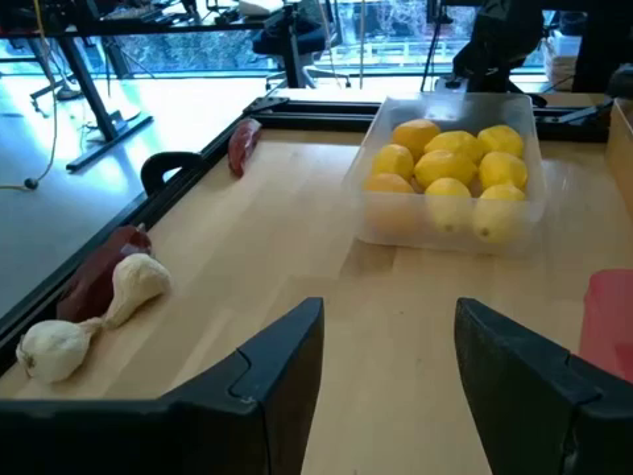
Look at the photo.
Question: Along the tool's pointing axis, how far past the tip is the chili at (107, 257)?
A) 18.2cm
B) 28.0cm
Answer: B) 28.0cm

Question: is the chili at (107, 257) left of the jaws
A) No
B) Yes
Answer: B) Yes

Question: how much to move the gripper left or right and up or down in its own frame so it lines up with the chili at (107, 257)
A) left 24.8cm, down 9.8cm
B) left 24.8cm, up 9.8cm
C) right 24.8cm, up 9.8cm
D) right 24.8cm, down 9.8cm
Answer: A) left 24.8cm, down 9.8cm

